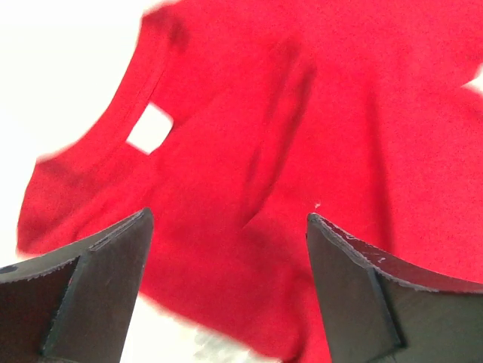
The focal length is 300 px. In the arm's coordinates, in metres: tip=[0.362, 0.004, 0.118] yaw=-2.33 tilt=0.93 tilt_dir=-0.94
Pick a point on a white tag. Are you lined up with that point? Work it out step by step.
White tag: at (149, 127)
Where the gripper would land if lowered vertically: (205, 206)
Error right in the picture ~ -0.046 m
Error up in the picture ~ 0.065 m
Picture right, in the arm's axes = (cos(yaw), sin(yaw)) = (cos(-2.33), sin(-2.33)) = (-0.688, -0.725)
Picture up, in the arm's axes = (-sin(yaw), cos(yaw)) = (0.725, -0.688)
Move = error right * picture right + error up * picture up = -0.046 * (-0.688, -0.725) + 0.065 * (0.725, -0.688) = (0.079, -0.011) m
New position = tip + move = (0.362, 0.004) + (0.079, -0.011) = (0.441, -0.007) m
Distance to move = sqrt(0.079**2 + (-0.011)**2) = 0.080 m
Lined up (within 0.02 m)? 0.080 >= 0.02, so no
